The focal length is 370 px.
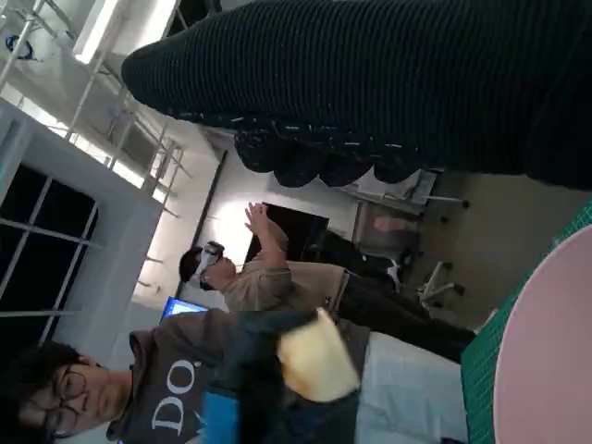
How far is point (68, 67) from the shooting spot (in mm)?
2610

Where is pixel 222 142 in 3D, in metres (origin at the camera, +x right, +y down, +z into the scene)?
(-0.863, -0.925, 4.426)

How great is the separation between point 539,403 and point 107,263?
3439 mm

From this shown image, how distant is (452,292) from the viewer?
264.4cm

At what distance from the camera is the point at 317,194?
427.6cm

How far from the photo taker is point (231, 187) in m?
4.338

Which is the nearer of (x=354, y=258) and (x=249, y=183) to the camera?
(x=354, y=258)

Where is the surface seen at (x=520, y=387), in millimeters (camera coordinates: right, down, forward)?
(160, 118, 263)

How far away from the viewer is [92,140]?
301.0 cm

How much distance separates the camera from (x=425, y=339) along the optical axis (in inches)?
67.85

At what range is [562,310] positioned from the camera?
0.860 ft

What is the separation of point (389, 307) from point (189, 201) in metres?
3.118

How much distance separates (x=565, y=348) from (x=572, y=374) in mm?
19

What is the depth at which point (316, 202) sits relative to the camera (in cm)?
426.9

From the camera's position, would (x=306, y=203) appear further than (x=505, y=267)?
Yes

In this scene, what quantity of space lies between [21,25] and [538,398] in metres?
3.119

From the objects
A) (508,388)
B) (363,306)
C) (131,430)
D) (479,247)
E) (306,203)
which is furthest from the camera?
(306,203)

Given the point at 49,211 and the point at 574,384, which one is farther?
the point at 49,211

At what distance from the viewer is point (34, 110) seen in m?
2.611

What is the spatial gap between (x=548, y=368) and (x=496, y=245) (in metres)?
2.231

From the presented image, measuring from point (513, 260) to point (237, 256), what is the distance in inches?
114.08

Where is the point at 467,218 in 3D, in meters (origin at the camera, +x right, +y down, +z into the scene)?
(1.309, -0.014, 2.814)

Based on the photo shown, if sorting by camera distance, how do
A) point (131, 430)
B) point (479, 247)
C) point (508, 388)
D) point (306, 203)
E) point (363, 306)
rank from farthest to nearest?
point (306, 203) > point (479, 247) > point (363, 306) > point (131, 430) > point (508, 388)
